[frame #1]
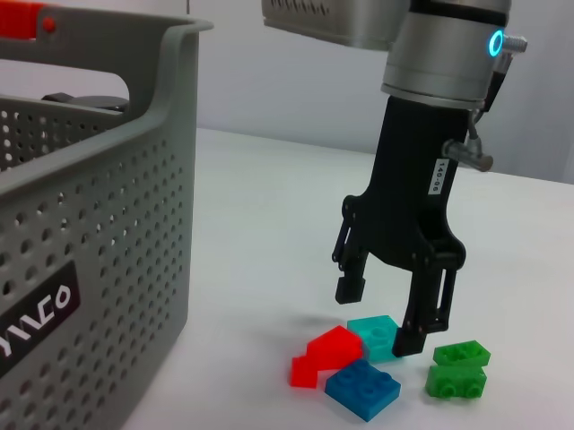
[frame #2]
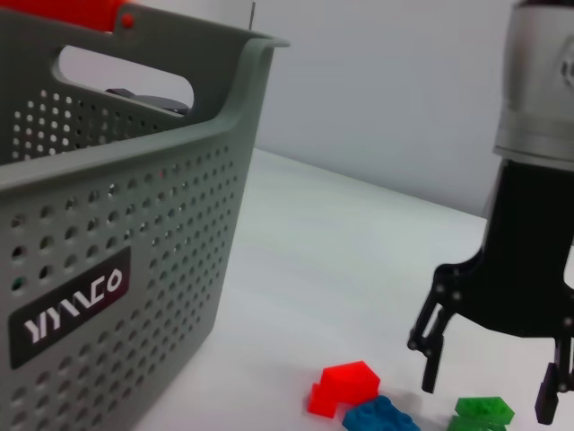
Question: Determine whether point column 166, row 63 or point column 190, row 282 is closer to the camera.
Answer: Point column 190, row 282

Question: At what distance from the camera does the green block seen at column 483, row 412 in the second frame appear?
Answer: Approximately 33 centimetres

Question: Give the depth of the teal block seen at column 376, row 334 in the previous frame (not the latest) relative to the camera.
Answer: Approximately 36 centimetres

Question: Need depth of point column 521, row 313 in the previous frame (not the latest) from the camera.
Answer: Approximately 42 centimetres

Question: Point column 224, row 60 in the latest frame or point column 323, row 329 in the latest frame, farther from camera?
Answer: Point column 323, row 329 in the latest frame

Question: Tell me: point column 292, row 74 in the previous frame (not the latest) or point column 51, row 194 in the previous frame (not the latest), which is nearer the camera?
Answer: Point column 51, row 194 in the previous frame (not the latest)

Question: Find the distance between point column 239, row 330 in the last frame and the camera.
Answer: Approximately 38 centimetres

